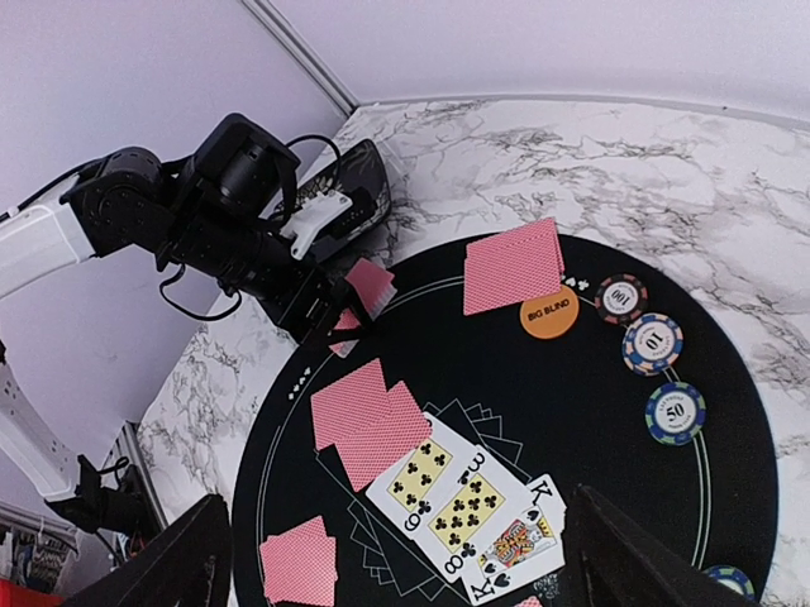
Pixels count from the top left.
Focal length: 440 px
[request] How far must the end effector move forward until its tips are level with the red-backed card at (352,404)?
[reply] approx. 0.256 m
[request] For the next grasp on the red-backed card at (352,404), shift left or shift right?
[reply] left
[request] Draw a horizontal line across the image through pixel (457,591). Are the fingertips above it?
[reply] yes
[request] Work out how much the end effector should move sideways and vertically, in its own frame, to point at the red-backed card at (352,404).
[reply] left 0.039 m, down 0.175 m
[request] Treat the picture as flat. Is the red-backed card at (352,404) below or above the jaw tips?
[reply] above
